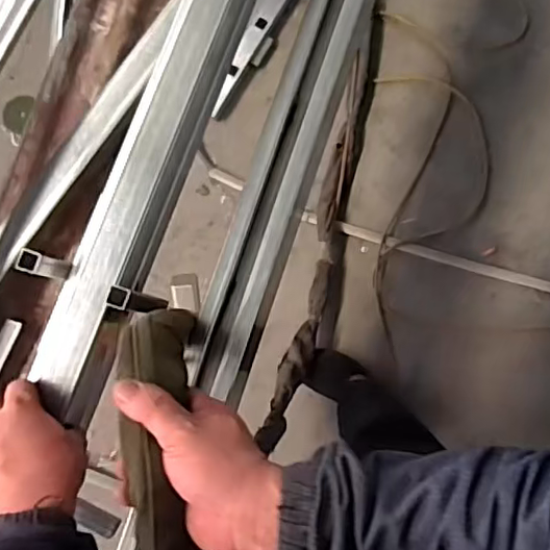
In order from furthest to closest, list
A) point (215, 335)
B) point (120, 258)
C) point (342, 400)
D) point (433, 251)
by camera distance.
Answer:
point (433, 251), point (342, 400), point (215, 335), point (120, 258)

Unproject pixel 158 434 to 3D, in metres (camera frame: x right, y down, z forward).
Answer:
(-0.077, 0.108, 0.427)

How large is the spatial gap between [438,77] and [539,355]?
706mm

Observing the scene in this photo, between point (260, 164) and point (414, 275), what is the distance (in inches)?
31.57

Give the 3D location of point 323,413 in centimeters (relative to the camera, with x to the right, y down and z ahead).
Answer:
(11.0, 30.7, 136.5)

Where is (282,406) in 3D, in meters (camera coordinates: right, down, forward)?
(0.019, 0.272, 1.275)

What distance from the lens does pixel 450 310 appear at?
138.2 centimetres

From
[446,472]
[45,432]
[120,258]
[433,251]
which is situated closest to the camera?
[446,472]

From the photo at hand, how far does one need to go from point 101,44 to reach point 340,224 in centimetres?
73.0

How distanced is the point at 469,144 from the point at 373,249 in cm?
33.6

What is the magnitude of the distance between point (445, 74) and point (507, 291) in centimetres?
55.2

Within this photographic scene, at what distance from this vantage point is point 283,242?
27.22 inches

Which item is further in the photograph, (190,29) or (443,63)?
(443,63)

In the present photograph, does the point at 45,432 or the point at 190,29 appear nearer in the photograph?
the point at 45,432

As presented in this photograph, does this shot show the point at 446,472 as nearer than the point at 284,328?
Yes

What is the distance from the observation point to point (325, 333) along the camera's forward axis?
1407 millimetres

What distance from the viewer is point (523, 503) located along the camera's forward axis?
35.5cm

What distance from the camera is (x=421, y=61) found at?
1.49 metres

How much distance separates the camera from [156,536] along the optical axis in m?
0.43

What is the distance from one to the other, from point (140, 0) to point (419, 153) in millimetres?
801

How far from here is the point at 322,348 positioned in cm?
133.6

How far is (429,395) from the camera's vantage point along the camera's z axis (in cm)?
136.8

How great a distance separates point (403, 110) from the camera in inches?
57.54
